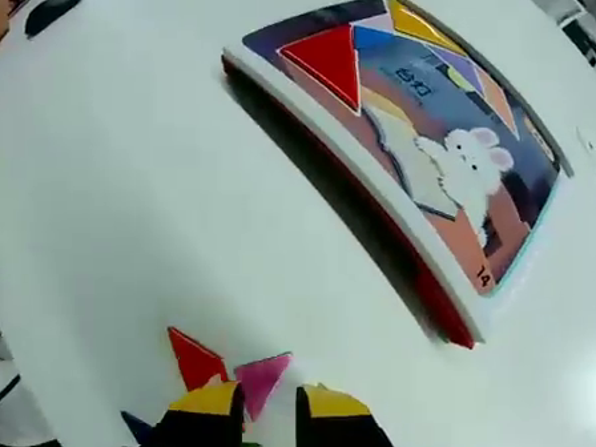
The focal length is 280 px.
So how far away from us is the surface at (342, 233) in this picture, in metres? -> approx. 0.137 m
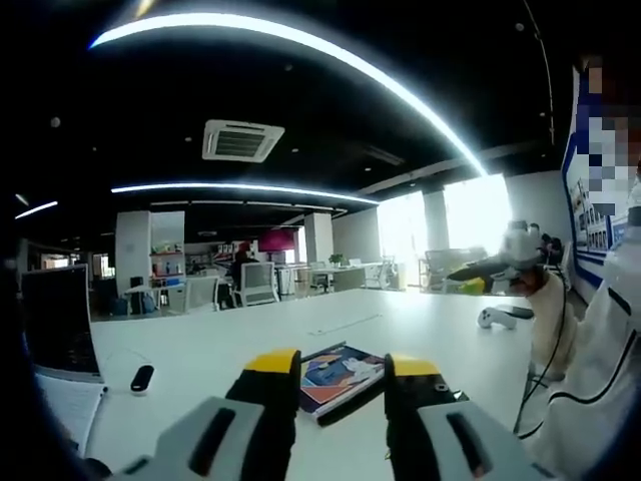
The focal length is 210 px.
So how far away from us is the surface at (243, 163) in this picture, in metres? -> approx. 2.923 m
